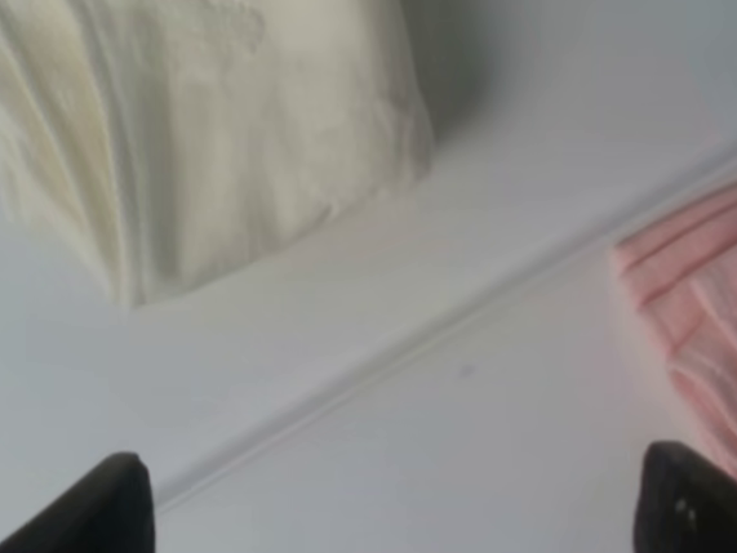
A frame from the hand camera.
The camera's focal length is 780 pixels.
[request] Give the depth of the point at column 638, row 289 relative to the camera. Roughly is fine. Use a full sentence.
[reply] From the viewpoint of this photo, the point at column 638, row 289 is 274 millimeters away.
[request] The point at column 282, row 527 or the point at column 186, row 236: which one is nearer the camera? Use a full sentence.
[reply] Of the point at column 282, row 527 and the point at column 186, row 236, the lower depth value goes to the point at column 186, row 236.
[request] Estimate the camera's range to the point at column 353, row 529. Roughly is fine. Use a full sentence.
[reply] The image puts the point at column 353, row 529 at a depth of 282 millimeters.
